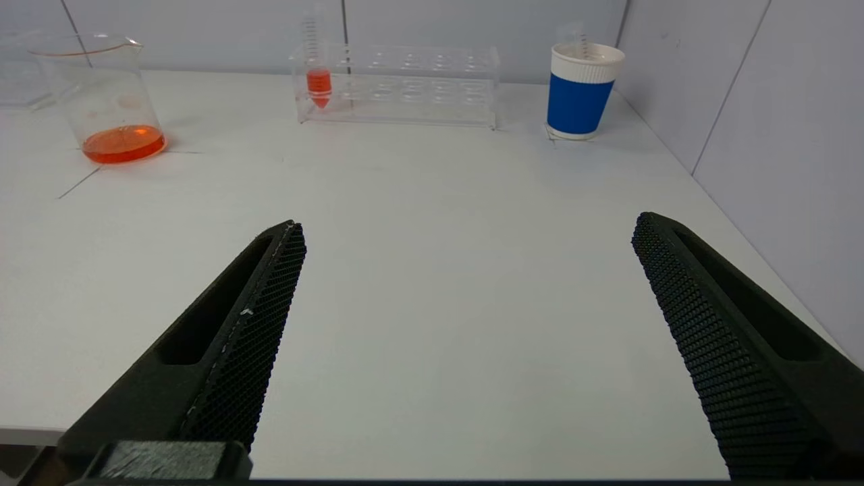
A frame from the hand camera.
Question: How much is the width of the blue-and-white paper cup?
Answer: around 0.063 meters

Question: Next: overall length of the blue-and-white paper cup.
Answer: around 0.109 meters

